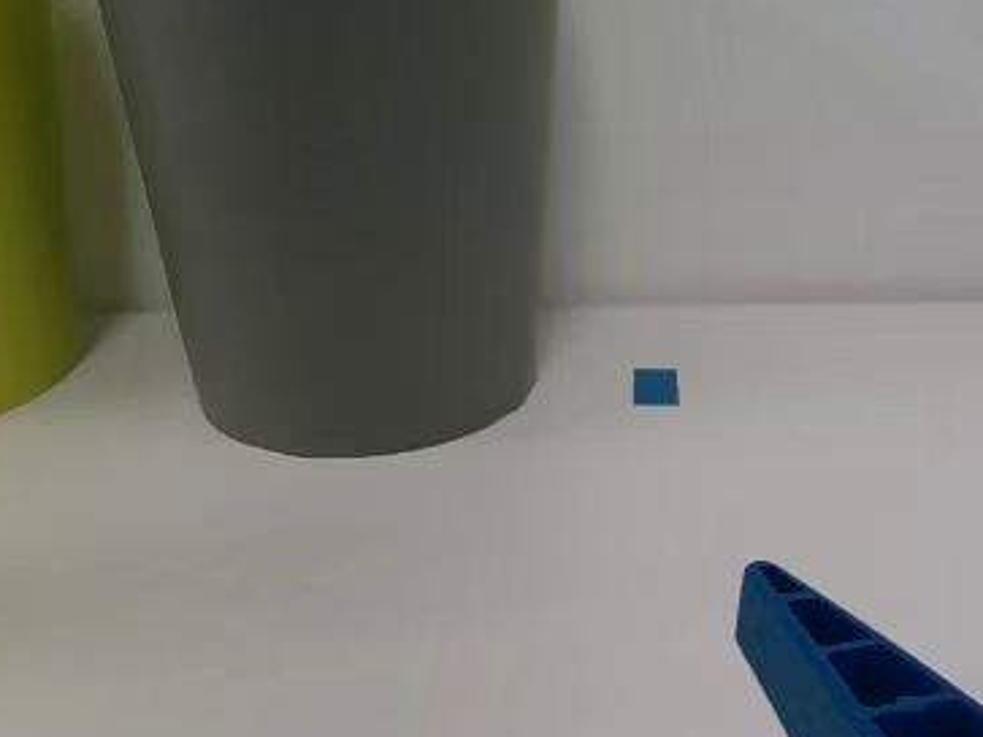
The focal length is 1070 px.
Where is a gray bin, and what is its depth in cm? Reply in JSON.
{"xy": [339, 123], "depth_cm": 37.4}
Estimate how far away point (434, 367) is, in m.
0.420
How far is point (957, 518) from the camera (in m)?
0.351
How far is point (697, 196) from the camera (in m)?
0.540
